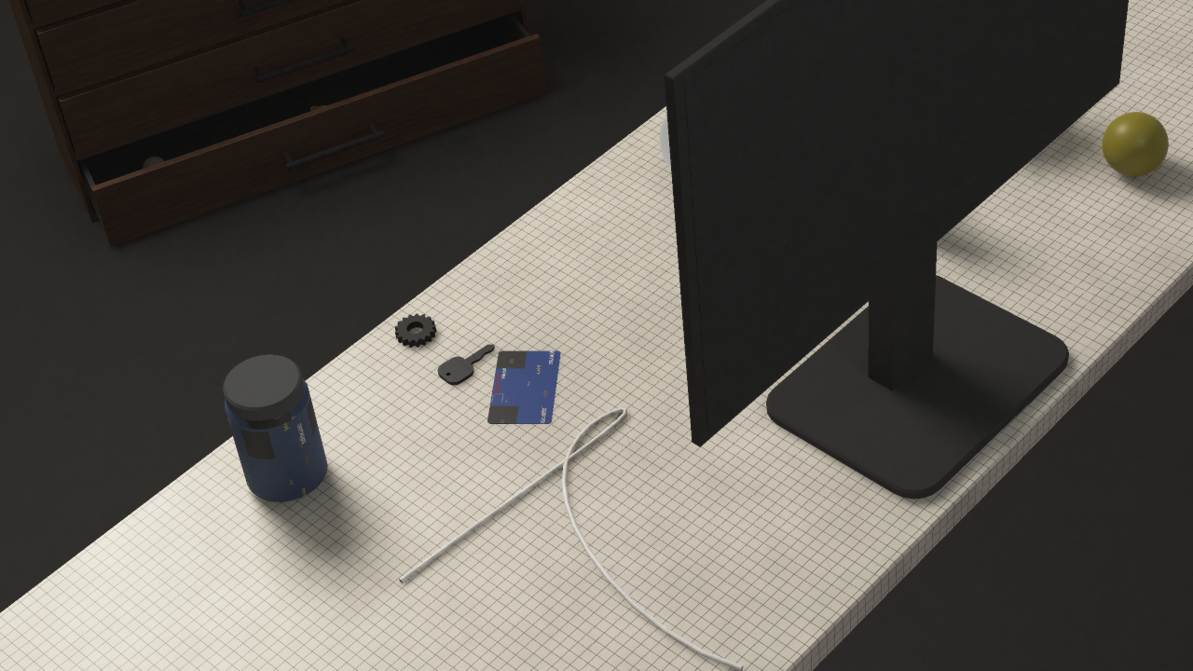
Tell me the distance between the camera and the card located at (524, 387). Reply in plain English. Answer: Close to 1.79m.
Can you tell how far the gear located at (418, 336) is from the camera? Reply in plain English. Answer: 1.83m.
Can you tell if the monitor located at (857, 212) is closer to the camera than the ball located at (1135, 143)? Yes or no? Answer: yes
